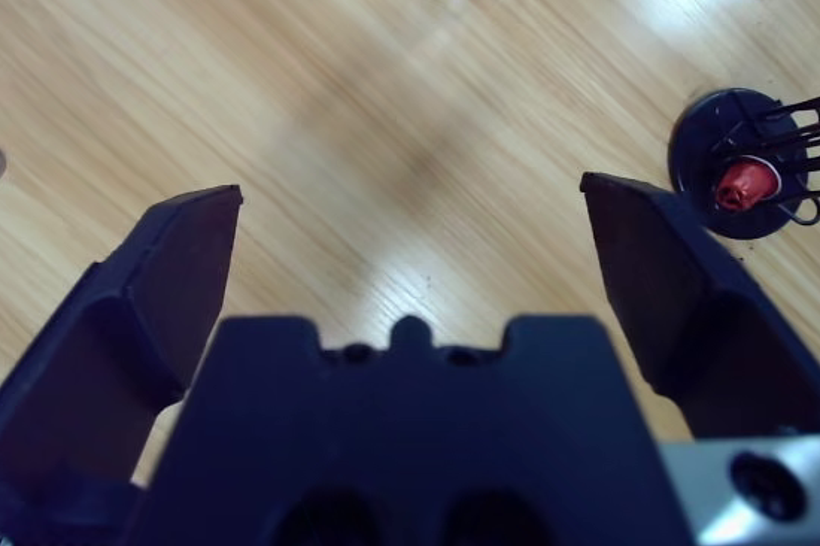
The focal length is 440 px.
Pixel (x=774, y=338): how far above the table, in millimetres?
235 mm
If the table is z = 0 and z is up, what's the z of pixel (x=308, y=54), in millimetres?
0 mm
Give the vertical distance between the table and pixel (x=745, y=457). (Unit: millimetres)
250 mm
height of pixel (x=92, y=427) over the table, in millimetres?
218 mm
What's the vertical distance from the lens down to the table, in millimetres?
295 mm
